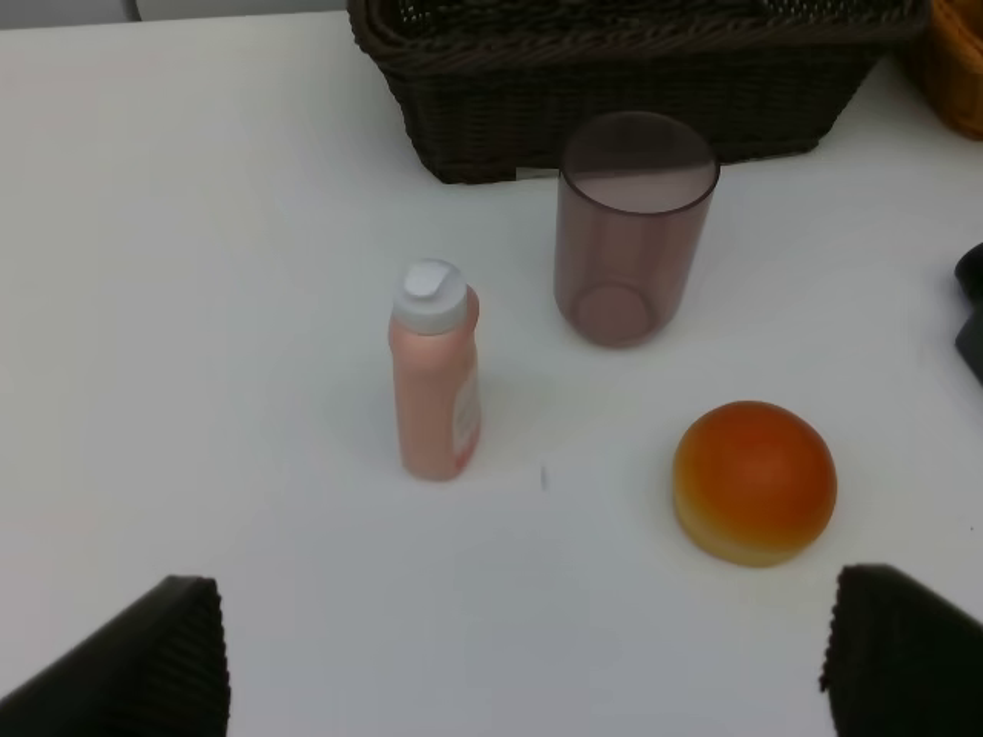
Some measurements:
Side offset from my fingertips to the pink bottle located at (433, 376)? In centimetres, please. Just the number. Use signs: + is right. -2.7
